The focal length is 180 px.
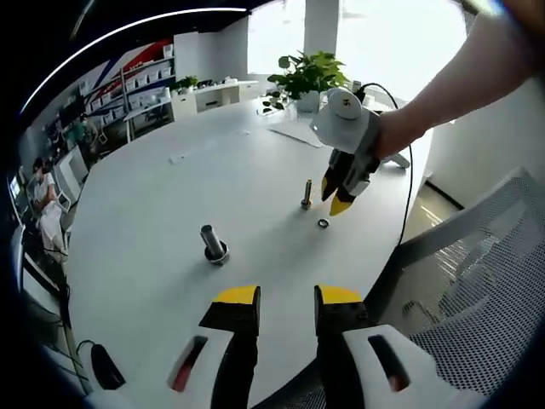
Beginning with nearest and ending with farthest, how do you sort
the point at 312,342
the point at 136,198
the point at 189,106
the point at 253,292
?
the point at 253,292, the point at 312,342, the point at 136,198, the point at 189,106

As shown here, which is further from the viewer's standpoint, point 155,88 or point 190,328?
point 155,88

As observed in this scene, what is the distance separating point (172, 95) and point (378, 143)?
3.71 meters

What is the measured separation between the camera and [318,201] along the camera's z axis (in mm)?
357

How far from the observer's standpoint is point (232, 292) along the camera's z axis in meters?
0.09

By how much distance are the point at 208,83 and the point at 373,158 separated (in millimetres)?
4088

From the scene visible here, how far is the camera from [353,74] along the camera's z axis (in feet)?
6.35

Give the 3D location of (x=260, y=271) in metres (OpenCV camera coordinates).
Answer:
(-0.036, 0.093, 0.246)

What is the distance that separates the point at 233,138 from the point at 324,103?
675 mm

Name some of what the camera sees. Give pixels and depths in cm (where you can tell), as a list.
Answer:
- mesh chair [477, 273]
- larger stud [211, 242]: 22.1 cm
- white round table [162, 187]: 38.3 cm
- black cable [411, 179]
- small washer [323, 223]: 31.4 cm
- smaller stud [306, 195]: 31.3 cm

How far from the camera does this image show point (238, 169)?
0.44 metres

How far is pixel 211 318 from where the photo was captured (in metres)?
0.07

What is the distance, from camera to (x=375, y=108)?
4.013 ft

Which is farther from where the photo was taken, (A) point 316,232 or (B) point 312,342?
(A) point 316,232

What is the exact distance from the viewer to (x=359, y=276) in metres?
0.24

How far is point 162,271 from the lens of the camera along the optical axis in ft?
0.75

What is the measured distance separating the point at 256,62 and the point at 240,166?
4.26 metres

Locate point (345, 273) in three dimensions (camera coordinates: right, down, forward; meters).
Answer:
(0.090, 0.099, 0.244)
